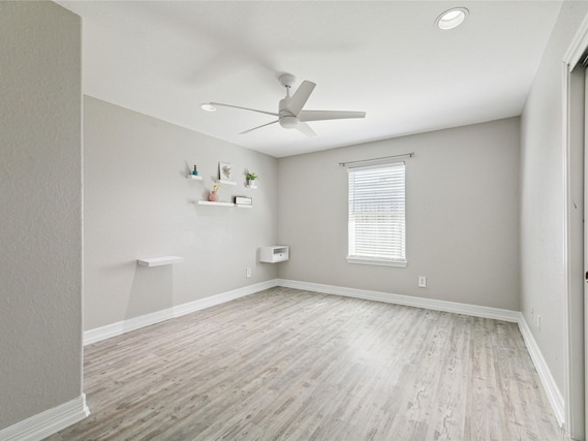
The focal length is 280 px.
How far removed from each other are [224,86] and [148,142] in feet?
4.57

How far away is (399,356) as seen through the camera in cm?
247

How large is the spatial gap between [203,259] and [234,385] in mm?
2244

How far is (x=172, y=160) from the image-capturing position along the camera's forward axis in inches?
145

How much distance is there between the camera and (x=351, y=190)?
4568mm

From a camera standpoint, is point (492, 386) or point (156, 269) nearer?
point (492, 386)

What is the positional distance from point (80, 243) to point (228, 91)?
182cm

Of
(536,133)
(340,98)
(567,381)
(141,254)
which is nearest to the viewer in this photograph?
(567,381)

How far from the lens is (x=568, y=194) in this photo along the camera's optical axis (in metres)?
1.45

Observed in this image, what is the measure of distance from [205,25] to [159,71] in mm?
796

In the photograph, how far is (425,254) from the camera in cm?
387

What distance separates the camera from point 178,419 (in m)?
1.75

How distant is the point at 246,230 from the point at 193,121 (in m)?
1.91

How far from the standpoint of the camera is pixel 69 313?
5.77ft

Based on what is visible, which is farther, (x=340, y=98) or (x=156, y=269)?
(x=156, y=269)

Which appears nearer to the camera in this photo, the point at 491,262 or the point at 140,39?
the point at 140,39

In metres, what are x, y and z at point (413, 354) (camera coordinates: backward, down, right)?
(-2.50, 1.24, 1.11)

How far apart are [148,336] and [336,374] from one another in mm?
2107

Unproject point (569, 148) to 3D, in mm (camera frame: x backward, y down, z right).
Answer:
(-1439, -396, 1512)

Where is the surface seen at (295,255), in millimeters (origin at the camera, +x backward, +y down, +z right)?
(-5189, 659, 32)

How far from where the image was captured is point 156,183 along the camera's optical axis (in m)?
3.52

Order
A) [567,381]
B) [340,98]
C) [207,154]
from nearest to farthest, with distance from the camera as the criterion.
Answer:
[567,381]
[340,98]
[207,154]

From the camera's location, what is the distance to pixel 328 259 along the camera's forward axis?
4.80 metres
